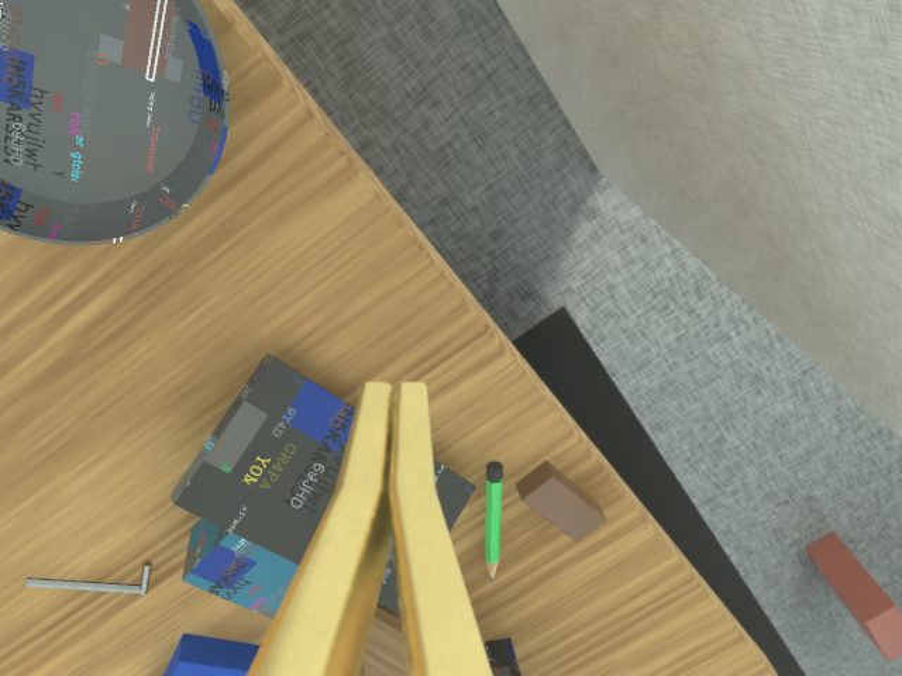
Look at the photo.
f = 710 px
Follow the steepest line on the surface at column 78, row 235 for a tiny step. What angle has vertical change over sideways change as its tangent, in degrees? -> Around 63 degrees
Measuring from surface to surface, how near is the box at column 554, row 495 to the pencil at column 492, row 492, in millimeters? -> Around 8 millimeters
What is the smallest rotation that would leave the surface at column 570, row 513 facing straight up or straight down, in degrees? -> Around 0 degrees
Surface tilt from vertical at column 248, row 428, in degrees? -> Around 61 degrees
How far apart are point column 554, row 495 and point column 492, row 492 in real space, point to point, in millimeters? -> Around 34 millimeters
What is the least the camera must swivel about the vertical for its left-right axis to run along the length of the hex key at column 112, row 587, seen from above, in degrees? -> Around 17 degrees
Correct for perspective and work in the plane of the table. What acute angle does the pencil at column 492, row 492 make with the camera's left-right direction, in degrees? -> Around 89 degrees
